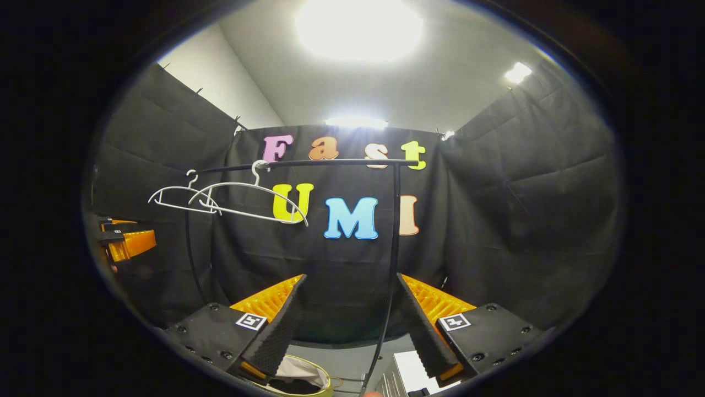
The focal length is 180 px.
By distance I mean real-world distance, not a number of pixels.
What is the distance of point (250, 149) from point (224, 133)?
1.205 ft

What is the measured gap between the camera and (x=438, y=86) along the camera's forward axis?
1.67 metres

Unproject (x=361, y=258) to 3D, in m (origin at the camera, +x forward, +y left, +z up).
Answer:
(1.043, -0.044, -0.391)

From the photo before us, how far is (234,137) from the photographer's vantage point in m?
1.25

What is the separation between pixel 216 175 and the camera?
1081mm

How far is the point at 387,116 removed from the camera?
8.351ft

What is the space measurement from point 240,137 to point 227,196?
0.65 m

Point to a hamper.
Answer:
(309,374)

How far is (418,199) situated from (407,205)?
0.09 m

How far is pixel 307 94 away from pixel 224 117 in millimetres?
1437

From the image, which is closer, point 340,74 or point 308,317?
point 308,317

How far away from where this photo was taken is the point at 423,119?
97.42 inches

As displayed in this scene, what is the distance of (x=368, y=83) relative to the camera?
1.84 m

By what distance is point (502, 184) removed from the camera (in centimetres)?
60.6

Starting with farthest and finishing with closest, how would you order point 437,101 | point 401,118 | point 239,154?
point 401,118, point 437,101, point 239,154

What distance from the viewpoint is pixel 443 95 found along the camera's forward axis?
5.933 ft

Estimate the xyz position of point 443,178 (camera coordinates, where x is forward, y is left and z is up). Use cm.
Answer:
(113.2, -63.9, 20.0)

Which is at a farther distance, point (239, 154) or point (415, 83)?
point (415, 83)
